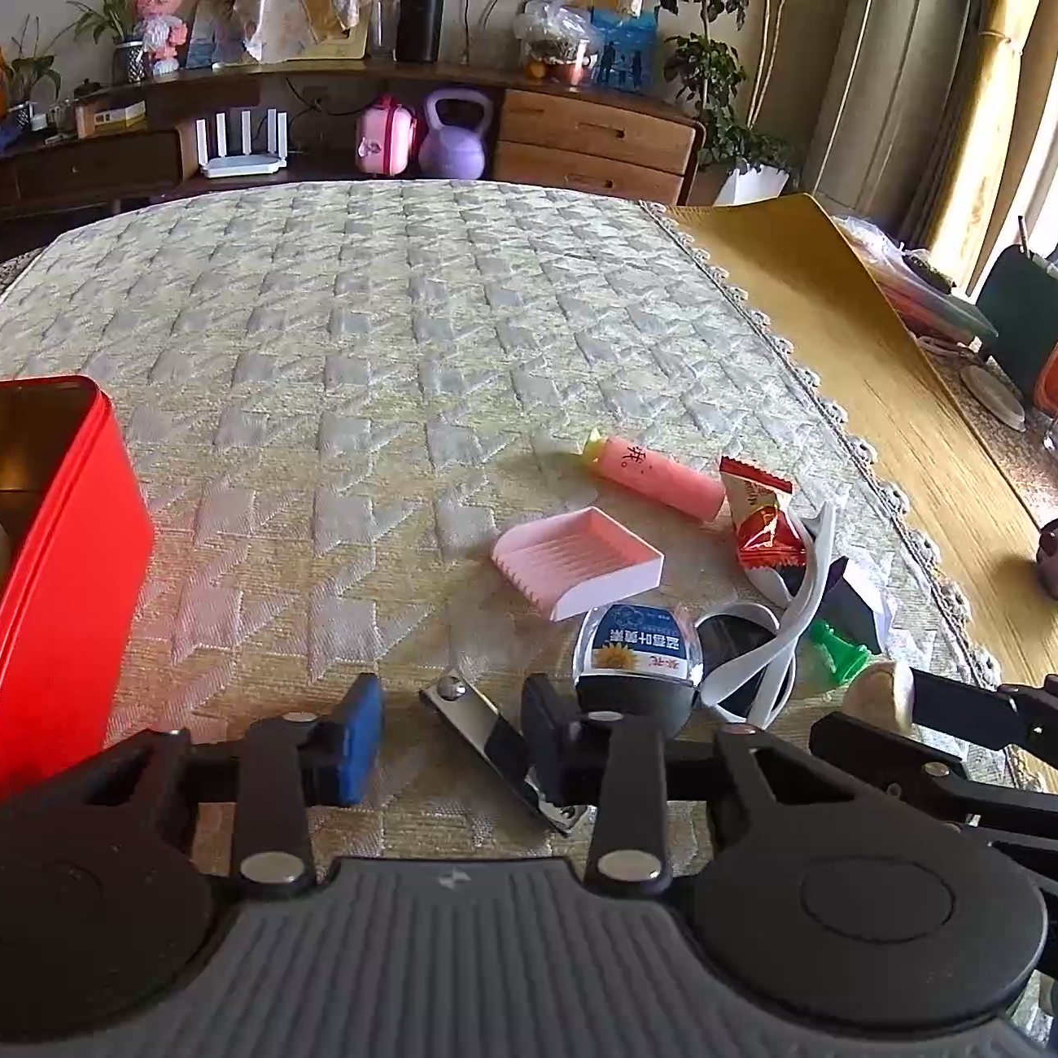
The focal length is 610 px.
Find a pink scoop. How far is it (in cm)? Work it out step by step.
Location: (573, 563)
Edge pixels: (512, 581), (640, 539)
Apparent size = sqrt((640 - 512)^2 + (581 - 539)^2) = 135 px
Real size ≈ 4.5 cm
Distance = focal length * real size / apparent size = 610 * 4.5 / 135 = 20.3 cm
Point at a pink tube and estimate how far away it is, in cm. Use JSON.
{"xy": [654, 475], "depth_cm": 22.8}
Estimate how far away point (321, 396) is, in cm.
25.9
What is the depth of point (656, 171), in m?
1.303
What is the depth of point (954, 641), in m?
0.203
